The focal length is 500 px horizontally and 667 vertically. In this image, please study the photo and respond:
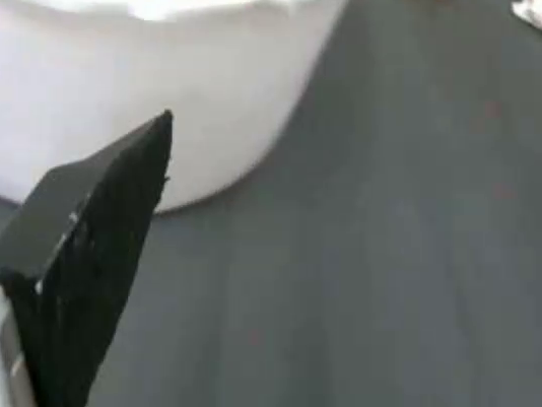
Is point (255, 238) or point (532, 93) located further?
point (532, 93)

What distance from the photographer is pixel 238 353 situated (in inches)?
7.26

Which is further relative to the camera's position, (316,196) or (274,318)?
(316,196)

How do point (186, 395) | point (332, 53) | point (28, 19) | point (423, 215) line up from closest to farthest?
point (28, 19), point (186, 395), point (423, 215), point (332, 53)

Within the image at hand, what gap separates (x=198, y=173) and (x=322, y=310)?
64 mm

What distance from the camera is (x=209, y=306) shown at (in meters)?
0.191

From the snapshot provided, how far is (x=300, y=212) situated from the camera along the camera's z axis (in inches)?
8.84

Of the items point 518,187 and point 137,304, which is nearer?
point 137,304

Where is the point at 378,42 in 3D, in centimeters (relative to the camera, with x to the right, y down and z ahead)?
(7.0, -7.9, 31.4)

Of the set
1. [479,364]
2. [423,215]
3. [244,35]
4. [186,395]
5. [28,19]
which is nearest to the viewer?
[28,19]

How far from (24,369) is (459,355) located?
0.572 ft

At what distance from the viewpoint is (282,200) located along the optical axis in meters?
0.226

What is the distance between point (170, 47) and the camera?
134 mm

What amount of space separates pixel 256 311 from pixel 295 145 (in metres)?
0.075

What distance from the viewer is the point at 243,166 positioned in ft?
0.695

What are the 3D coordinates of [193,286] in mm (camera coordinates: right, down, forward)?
(-29, 23, 193)

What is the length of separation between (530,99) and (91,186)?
0.320 meters

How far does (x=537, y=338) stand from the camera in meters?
0.220

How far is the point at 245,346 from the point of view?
18.6 cm

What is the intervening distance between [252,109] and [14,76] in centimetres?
7.5

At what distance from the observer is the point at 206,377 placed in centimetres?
17.7

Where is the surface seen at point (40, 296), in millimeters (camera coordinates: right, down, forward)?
(-34, 10, 79)
